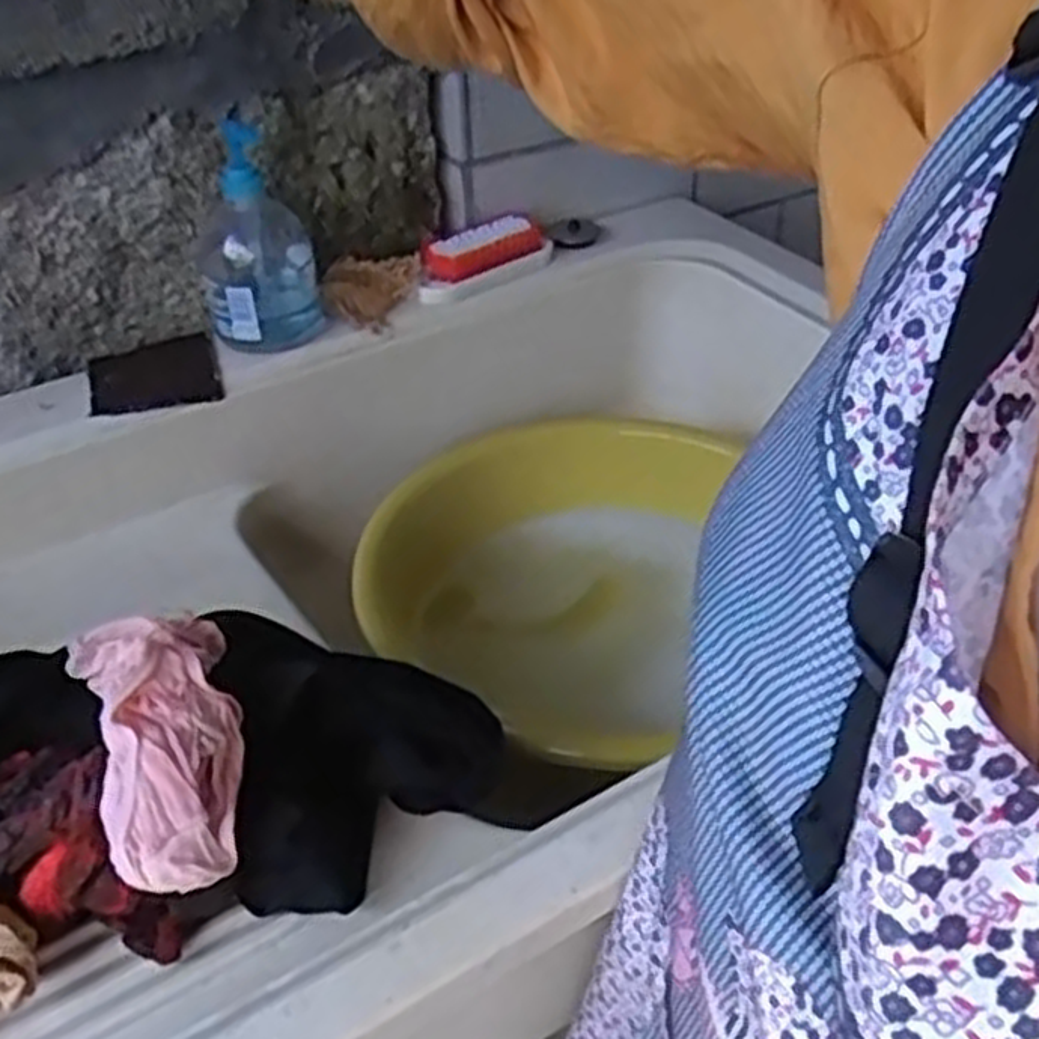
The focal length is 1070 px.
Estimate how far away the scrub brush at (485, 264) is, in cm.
91.0
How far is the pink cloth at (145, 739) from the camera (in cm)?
49.9
